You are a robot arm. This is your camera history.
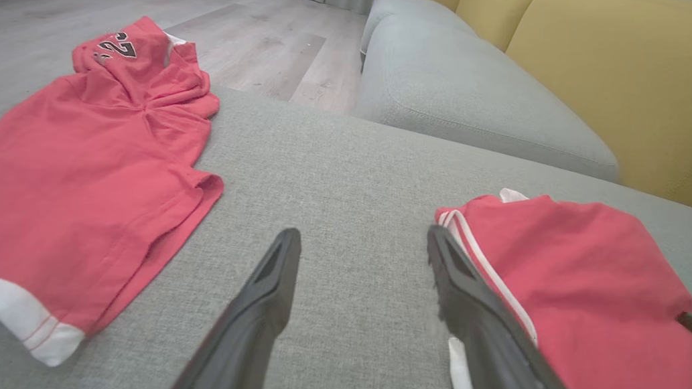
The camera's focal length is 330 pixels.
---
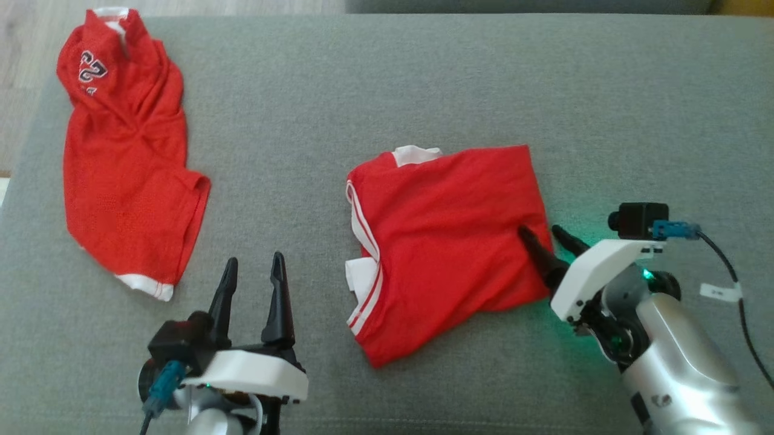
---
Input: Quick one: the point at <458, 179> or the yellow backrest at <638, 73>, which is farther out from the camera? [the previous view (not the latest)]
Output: The yellow backrest at <638, 73>, it's more distant.
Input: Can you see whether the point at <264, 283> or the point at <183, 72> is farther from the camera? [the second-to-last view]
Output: Probably the point at <183, 72>.
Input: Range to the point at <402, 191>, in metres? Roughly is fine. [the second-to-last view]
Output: Roughly 0.30 m.
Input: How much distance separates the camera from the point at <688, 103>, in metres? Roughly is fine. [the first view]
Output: It's roughly 0.60 m from the lens.
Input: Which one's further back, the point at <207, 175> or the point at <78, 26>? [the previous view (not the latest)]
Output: Looks like the point at <78, 26>.
